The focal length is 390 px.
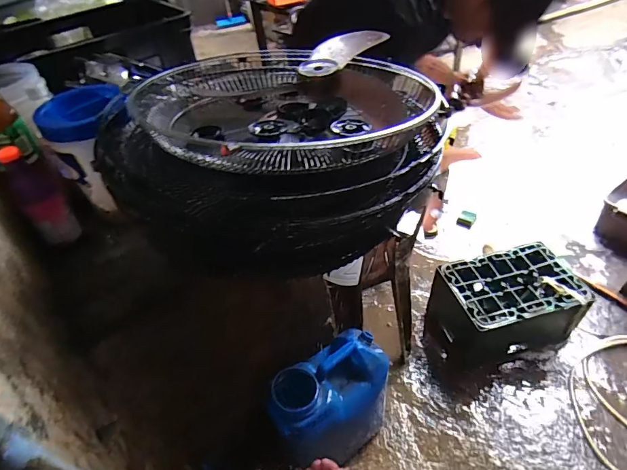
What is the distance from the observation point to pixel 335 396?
3.200ft

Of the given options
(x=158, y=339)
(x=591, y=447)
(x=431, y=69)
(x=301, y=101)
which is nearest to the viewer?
(x=301, y=101)

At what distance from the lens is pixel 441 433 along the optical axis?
1.23m

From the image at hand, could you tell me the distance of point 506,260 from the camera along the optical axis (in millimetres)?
1401

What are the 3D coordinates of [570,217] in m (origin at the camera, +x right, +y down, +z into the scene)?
(1.412, -0.099, 2.168)

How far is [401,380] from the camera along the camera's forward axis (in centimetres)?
136.6

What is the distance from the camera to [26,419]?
0.36 m

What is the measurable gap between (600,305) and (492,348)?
0.48 m

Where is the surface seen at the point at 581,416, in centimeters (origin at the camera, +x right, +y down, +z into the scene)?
(83.3, 56.2, 122.7)

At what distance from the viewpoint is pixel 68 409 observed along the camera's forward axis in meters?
0.47

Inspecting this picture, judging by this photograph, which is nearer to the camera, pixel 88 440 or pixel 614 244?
pixel 88 440

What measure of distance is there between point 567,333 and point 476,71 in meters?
0.98

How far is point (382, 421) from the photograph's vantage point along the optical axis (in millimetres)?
1262

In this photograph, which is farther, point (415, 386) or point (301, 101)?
point (415, 386)

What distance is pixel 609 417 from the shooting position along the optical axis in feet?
4.00

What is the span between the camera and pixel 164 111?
0.63m

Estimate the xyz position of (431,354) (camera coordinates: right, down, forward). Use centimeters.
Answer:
(42.5, 43.1, 142.0)

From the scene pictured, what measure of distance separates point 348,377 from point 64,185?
0.78 meters

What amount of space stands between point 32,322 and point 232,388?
1.647ft

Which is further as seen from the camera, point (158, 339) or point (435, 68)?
point (435, 68)

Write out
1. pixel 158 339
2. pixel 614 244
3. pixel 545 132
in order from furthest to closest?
pixel 545 132
pixel 614 244
pixel 158 339

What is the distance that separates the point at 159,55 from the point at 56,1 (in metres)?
0.42

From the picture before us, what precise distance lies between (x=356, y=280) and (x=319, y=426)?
403 mm
